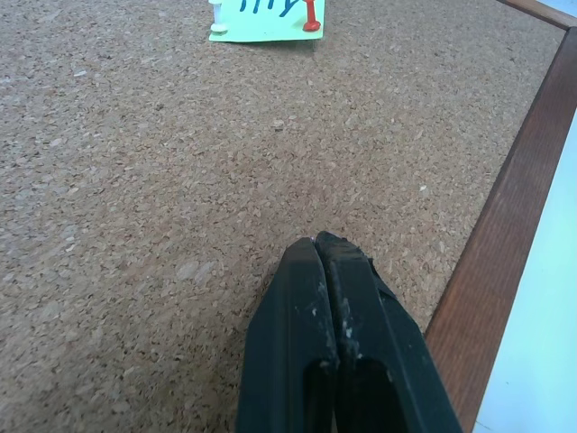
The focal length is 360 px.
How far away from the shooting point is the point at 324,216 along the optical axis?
114mm

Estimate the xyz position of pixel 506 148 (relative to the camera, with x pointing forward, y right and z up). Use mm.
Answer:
(147, 90, 30)

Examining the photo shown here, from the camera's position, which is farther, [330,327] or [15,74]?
[15,74]

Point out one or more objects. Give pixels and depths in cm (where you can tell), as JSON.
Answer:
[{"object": "white pushpin", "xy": [216, 8]}, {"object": "red pushpin", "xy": [310, 17], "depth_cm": 16.1}]

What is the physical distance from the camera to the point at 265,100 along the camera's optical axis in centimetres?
14.0

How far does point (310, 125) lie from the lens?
13.5cm

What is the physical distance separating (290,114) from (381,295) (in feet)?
0.282

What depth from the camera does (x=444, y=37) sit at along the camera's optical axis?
0.622ft

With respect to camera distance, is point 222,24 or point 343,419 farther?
point 222,24

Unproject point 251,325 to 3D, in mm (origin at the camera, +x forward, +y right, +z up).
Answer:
(73, -7, -21)

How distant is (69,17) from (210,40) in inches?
2.34

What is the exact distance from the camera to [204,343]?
0.089 metres

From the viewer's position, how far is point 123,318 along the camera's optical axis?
0.292 feet

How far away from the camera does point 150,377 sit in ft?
0.272

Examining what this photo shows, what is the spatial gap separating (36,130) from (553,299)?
181 millimetres

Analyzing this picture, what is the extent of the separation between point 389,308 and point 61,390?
74mm

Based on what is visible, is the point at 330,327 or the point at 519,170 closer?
the point at 330,327

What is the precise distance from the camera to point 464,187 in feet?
0.426
